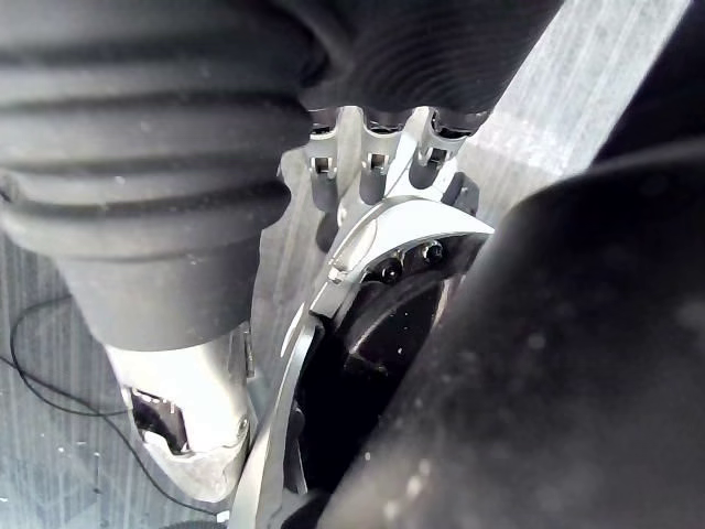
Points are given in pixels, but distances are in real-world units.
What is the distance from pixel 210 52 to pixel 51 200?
2.7 centimetres

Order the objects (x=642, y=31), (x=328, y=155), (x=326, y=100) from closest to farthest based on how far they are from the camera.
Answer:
(x=326, y=100) → (x=328, y=155) → (x=642, y=31)

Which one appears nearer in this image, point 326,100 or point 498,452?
point 498,452

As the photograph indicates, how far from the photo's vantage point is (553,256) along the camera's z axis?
6.1 cm

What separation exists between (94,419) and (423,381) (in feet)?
3.115

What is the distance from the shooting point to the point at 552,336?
0.053 meters

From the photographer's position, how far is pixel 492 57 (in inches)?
2.71

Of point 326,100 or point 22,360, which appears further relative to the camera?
point 22,360

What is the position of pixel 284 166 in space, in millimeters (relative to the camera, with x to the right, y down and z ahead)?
(-99, -187, 557)

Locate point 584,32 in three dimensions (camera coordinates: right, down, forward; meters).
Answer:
(0.356, -0.364, 0.485)

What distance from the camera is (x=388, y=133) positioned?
0.423 ft

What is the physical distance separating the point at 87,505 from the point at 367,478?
3.801 feet

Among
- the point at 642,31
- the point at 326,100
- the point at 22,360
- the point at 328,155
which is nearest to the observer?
the point at 326,100

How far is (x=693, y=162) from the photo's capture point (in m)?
0.050

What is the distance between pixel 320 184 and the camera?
17.0 cm

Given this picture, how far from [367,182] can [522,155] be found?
486mm

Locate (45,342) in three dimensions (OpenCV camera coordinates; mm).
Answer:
(-625, 135, 692)

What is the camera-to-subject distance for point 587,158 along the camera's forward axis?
21.31 inches

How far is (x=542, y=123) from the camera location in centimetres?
52.7

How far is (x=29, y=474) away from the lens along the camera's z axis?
32.39 inches

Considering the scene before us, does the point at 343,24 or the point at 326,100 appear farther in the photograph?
the point at 326,100

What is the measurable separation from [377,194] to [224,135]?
6.11 inches
